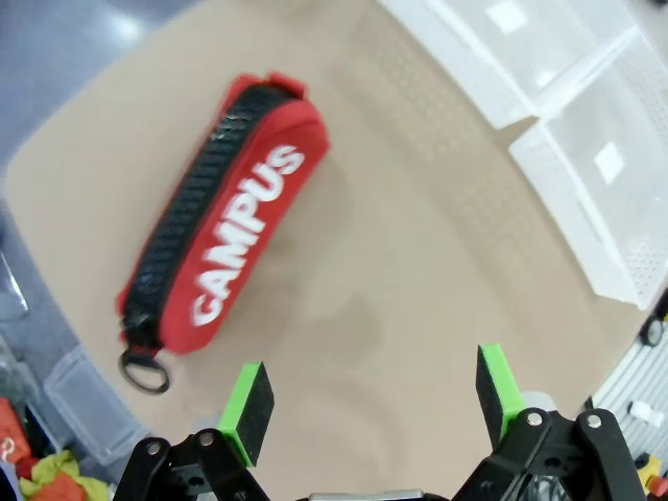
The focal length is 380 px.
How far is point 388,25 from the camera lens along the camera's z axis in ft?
1.084

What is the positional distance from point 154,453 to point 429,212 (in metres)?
0.295

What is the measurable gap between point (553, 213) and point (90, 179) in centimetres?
45.3

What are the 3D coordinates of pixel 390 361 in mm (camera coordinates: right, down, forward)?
(49, 94, 325)

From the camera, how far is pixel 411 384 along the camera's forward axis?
327 mm

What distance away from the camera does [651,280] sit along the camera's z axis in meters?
0.295

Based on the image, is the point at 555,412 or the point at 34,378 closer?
the point at 555,412

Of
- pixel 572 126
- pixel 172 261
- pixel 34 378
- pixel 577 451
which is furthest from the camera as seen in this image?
pixel 34 378

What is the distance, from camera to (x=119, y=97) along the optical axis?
296 millimetres

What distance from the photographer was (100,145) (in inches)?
11.57

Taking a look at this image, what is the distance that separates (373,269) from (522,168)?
18.4 cm

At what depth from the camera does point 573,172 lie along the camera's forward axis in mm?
273

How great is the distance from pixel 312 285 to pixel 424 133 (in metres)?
0.173

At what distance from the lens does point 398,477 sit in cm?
32.4

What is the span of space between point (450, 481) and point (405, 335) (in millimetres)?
172

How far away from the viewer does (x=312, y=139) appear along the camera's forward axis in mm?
269

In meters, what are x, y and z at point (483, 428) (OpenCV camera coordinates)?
(0.150, 0.175, 0.336)

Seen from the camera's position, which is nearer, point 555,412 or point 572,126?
point 555,412

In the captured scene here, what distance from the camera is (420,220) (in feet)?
1.085

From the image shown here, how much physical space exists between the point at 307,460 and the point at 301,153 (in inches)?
10.53

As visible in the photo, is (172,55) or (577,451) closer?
(577,451)

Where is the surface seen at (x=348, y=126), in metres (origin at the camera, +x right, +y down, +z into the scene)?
(0.011, -0.115, 0.324)

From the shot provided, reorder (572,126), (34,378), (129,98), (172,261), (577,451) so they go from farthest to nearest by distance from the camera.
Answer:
(34,378) > (572,126) > (129,98) > (172,261) > (577,451)
